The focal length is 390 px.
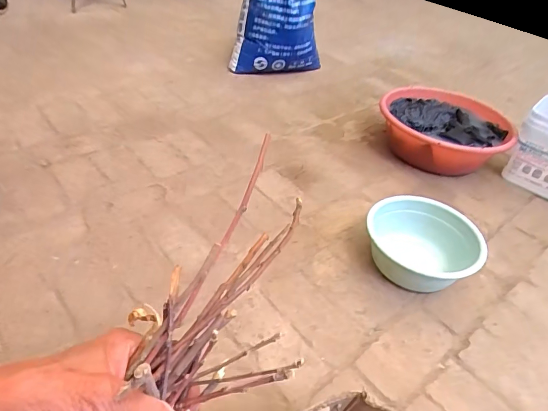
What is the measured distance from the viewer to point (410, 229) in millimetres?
966

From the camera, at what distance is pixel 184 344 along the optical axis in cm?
26.2

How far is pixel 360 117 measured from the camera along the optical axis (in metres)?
1.490

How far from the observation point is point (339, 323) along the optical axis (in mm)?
833

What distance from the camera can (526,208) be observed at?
3.936ft

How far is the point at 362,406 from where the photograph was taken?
475mm

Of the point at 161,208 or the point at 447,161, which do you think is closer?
the point at 161,208

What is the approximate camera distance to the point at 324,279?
3.037 ft

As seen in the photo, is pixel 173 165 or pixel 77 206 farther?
pixel 173 165

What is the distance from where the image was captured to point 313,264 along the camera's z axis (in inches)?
37.80

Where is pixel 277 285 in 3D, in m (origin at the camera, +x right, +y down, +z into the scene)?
(0.009, 0.184, 0.895)

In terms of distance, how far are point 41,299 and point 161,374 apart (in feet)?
2.315

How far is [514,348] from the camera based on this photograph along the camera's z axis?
825mm

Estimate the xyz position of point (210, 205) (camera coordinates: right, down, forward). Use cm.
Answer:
(-17.8, 0.1, 108.5)

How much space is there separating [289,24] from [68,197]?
107.1 cm

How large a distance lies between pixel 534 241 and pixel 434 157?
0.359 m

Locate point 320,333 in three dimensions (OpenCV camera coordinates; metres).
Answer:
(0.098, 0.268, 0.813)

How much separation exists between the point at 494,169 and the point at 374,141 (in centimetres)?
41.1

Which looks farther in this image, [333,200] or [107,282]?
[333,200]

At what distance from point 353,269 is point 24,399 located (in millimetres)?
825

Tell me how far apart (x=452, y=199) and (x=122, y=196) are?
97.5 centimetres

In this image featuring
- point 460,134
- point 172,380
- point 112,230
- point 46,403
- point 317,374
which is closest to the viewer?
point 46,403

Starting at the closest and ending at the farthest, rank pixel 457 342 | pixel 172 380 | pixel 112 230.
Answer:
1. pixel 172 380
2. pixel 457 342
3. pixel 112 230
